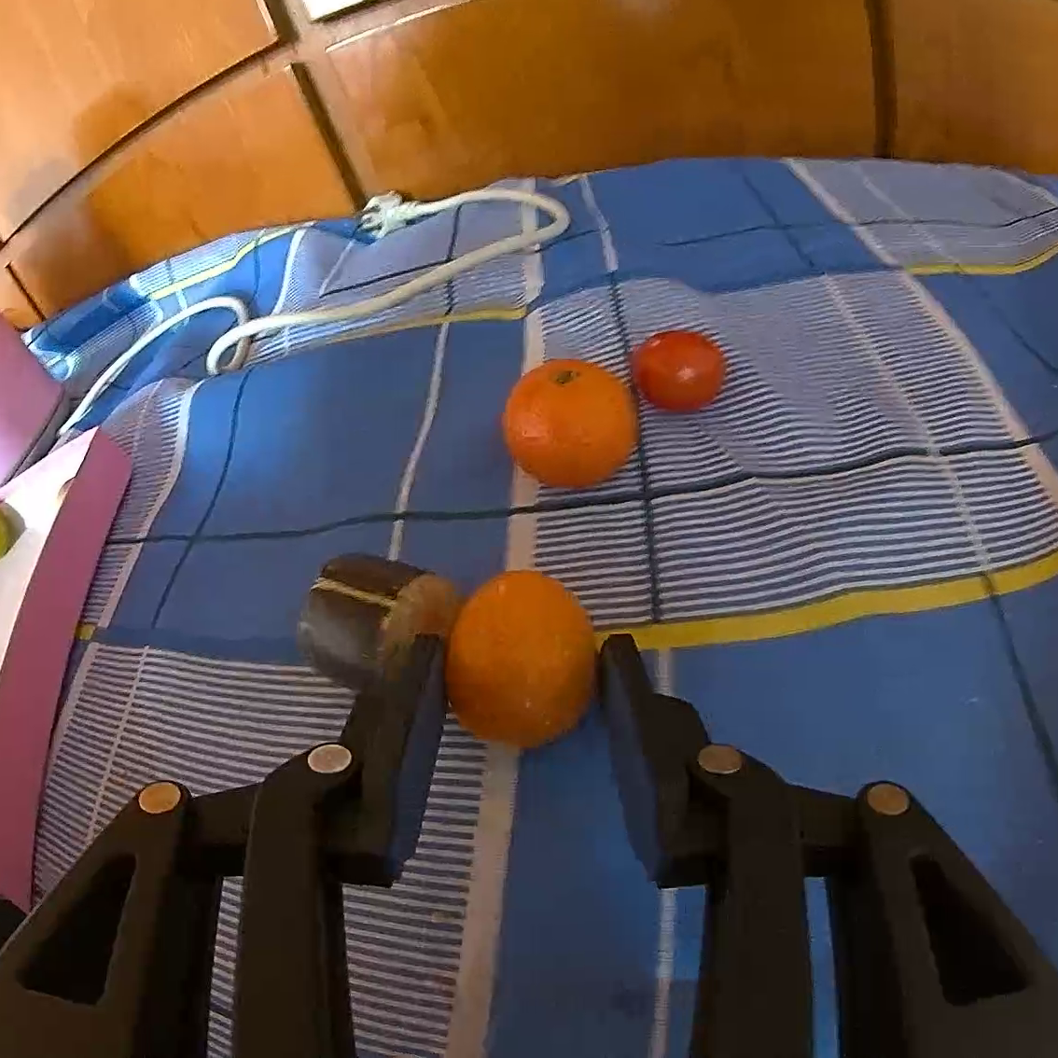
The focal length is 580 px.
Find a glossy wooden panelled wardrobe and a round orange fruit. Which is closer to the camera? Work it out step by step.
Glossy wooden panelled wardrobe: pixel (96, 137), depth ≈ 29.7 cm
Round orange fruit: pixel (568, 415), depth ≈ 15.7 cm
Comparison: 15.7 < 29.7
Answer: round orange fruit
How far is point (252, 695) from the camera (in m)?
0.150
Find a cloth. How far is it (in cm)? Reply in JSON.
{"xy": [962, 537], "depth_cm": 12.4}
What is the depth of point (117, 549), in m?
0.211
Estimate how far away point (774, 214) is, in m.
0.251
